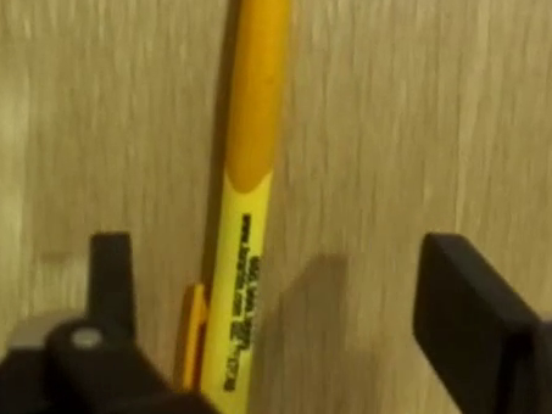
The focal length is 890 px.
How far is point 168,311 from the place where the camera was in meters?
0.20

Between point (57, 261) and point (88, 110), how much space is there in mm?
34

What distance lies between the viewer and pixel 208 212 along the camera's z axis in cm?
19.8

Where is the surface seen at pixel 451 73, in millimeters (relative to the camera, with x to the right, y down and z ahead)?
(36, -29, 200)

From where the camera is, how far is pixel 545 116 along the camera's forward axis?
0.21 meters

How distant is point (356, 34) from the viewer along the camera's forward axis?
194 millimetres

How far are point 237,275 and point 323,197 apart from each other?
2.6cm

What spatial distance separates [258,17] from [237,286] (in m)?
0.06

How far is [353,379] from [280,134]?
61 mm

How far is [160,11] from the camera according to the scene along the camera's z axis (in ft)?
0.60

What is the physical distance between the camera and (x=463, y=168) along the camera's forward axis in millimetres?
206

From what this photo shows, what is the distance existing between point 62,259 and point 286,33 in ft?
0.22

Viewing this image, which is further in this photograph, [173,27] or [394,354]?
[394,354]

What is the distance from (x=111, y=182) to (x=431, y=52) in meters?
0.07

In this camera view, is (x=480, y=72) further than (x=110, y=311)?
Yes

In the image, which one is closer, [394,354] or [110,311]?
[110,311]

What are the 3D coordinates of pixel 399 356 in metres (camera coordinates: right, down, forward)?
(0.027, 0.034, 0.215)

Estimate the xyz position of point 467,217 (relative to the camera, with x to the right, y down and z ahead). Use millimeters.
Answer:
(41, 2, 209)

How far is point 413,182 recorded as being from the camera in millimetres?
205

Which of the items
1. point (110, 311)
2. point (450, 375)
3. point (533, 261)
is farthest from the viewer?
point (533, 261)

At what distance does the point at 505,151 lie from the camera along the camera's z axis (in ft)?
0.68

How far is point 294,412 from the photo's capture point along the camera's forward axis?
0.21m

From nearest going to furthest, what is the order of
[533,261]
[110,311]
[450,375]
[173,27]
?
[110,311]
[450,375]
[173,27]
[533,261]
